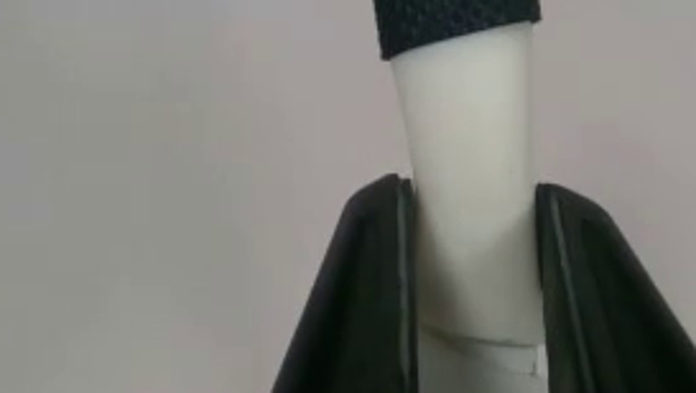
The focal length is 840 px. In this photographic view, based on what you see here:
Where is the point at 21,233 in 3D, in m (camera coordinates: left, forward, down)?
(0.108, 0.287, 0.013)

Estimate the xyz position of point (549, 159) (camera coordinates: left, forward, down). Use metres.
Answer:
(-0.078, 0.317, -0.014)

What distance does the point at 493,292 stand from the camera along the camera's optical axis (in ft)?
0.37

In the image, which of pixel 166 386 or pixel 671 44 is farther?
pixel 671 44

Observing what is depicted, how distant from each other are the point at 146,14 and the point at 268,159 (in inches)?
3.01

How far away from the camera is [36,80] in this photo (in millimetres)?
312

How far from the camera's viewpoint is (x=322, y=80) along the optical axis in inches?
12.69

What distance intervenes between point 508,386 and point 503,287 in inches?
0.55

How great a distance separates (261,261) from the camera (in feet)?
0.95

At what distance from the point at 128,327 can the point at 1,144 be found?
81 millimetres

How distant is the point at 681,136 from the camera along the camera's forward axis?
32.8 cm

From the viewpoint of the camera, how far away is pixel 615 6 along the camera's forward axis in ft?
1.15

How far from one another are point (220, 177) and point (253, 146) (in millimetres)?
17

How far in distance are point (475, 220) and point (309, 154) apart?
201mm

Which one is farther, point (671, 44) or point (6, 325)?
point (671, 44)

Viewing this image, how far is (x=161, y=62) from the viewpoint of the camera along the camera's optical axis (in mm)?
319

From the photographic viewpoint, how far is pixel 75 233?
28.9 cm

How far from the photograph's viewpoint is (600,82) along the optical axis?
33.4 cm

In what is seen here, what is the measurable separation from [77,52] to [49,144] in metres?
0.04

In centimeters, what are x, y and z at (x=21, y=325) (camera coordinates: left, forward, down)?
(10.3, 27.4, 4.2)
